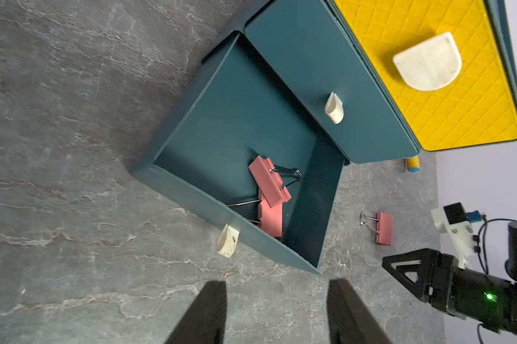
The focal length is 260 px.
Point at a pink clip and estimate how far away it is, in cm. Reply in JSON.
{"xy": [268, 180], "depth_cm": 28.0}
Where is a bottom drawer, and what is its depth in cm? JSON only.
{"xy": [239, 117], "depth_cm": 29.2}
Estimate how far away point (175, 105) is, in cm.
24.3
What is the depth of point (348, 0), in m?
0.168
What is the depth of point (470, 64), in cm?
17.0
